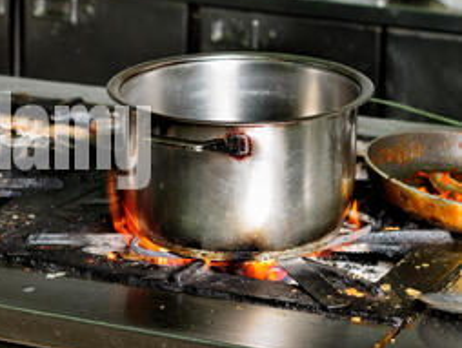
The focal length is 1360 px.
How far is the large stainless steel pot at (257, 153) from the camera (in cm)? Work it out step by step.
Edge pixels: (106, 93), (374, 93)
Physical size ~ 36.6 cm
Size in the image = 374 - 106 = 268 px
Distance = focal length * physical size / size in the image = 1360 * 36.6 / 268 = 185.7 cm
